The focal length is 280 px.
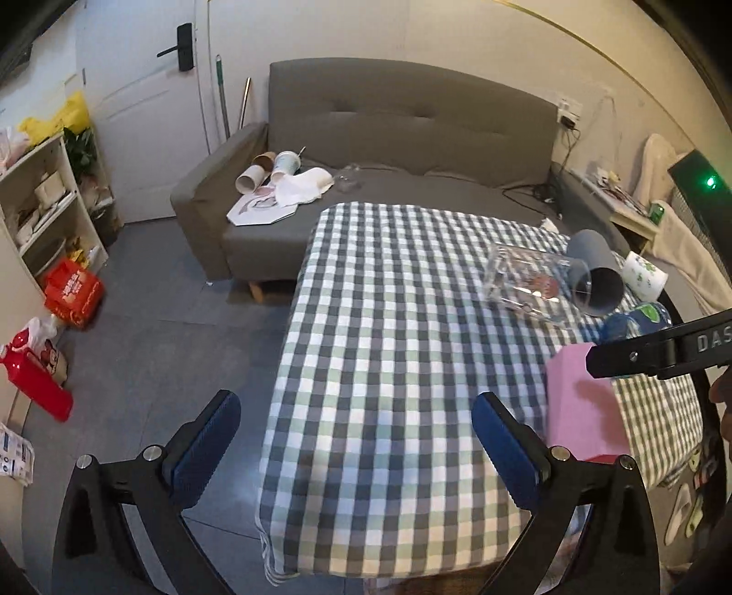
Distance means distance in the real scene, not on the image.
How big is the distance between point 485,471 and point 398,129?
1052 mm

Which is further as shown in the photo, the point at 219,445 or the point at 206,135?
the point at 206,135

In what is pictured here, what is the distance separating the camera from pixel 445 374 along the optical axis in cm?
20.1

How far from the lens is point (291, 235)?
2.229 feet

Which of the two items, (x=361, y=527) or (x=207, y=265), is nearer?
(x=361, y=527)

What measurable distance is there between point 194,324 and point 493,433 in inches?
38.37

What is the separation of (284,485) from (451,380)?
0.137 m

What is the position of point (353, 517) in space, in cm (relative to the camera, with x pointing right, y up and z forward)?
(-0.1, -12.0, 13.4)

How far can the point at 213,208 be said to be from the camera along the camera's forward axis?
661 mm

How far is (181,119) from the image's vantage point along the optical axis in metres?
0.879

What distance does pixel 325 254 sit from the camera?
0.284 metres

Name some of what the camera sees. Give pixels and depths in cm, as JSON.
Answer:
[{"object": "grey sofa", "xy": [402, 137], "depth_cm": 87.9}]

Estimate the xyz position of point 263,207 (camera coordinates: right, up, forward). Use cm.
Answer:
(-26.3, 30.4, 73.7)

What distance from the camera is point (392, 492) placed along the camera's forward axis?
0.476 feet

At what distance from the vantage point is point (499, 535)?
4.72 inches

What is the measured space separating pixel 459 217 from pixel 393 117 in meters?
0.747

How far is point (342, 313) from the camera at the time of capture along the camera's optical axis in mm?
235

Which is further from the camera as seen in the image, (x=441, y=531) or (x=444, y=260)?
(x=444, y=260)
